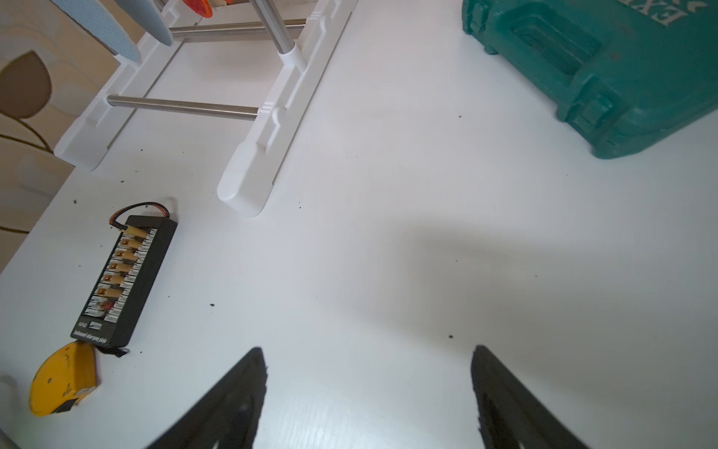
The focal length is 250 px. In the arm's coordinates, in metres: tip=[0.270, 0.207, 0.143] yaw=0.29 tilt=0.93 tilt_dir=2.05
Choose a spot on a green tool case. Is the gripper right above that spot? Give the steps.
Green tool case: pixel (622, 60)
Spot straight below the gripper: (405, 355)
Gap right in the picture ≈ 0.194 m
Gap up in the picture ≈ 0.203 m
Picture right, in the arm's axes = (cos(yaw), sin(yaw)) = (cos(0.29), sin(0.29)) = (0.958, 0.286)
Picture up, in the arm's axes = (-sin(yaw), cos(yaw)) = (-0.286, 0.958)
Move = gap right · picture right + gap up · picture up = 0.194 · (0.958, 0.286) + 0.203 · (-0.286, 0.958) = (0.128, 0.250) m
Goal = tip + move = (0.270, 0.207) + (0.128, 0.250) = (0.398, 0.457) m
Length of the move = √(0.128² + 0.250²) = 0.281 m
Lined up (within 0.02 m)? 0.281 ≥ 0.02, so no
